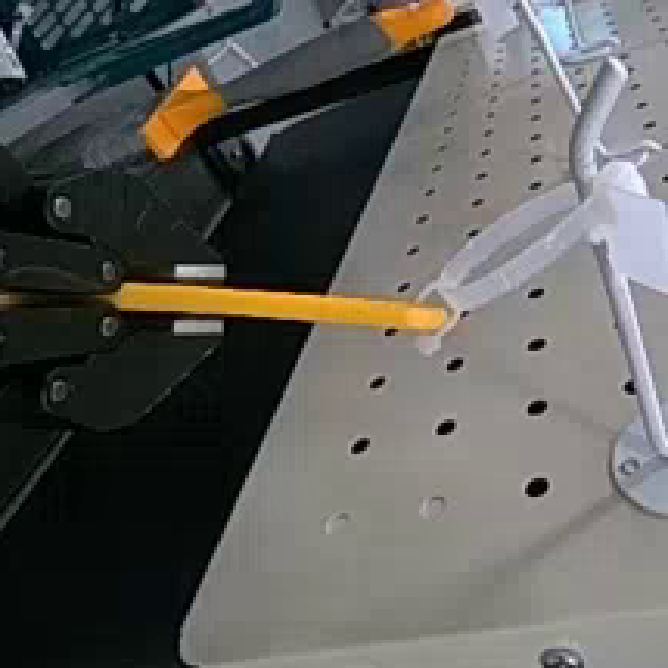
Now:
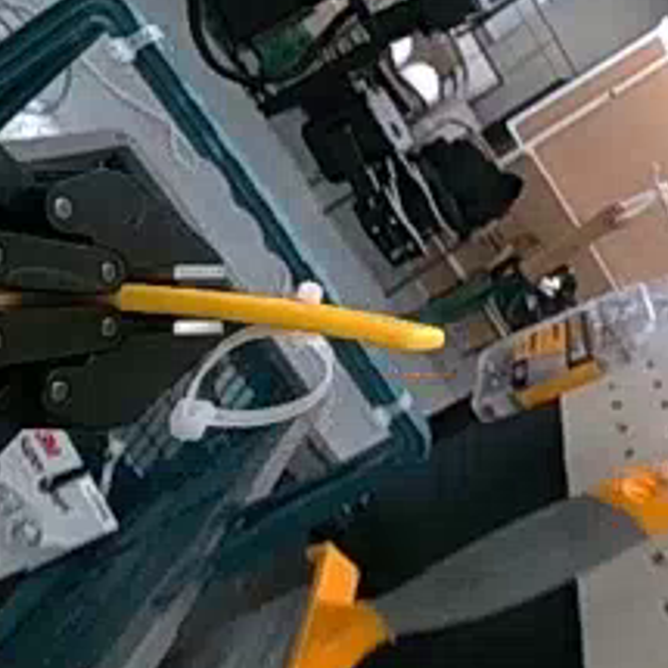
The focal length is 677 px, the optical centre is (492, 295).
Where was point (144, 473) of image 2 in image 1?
[50, 47]
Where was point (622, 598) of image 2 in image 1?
[410, 166]
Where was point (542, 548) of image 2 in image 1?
[325, 45]
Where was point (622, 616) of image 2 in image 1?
[406, 175]
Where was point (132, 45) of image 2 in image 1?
out of view
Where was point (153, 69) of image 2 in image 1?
out of view
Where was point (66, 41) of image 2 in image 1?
out of view
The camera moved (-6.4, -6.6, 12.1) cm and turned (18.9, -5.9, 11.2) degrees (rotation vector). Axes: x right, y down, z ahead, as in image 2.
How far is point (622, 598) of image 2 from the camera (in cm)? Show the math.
Same point in image 1: (410, 166)
Lens distortion: small
Corrected for the turn = (410, 166) rotated by (-18.9, 5.9, -11.2) degrees = (479, 402)
Disparity in y = 402 - 598 = -196 px
Pixels from centre = 402 - 295 = 107 px
Depth = (focal length * move down - pixels from centre * move ahead) / disparity = (677 * (-6.6) - 107 * 12.1) / (-196) = (-4468.2 - 1294.7) / (-196) = -5762.9 / (-196) = 29.4 cm
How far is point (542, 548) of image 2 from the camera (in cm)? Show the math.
Same point in image 1: (325, 45)
Lens distortion: small
Corrected for the turn = (325, 45) rotated by (-18.9, 5.9, -11.2) degrees = (384, 308)
Disparity in y = 308 - 548 = -240 px
Pixels from centre = 308 - 295 = 13 px
Depth = (focal length * move down - pixels from centre * move ahead) / disparity = (677 * (-6.6) - 13 * 12.1) / (-240) = (-4468.2 - 157.3) / (-240) = -4625.5 / (-240) = 19.3 cm
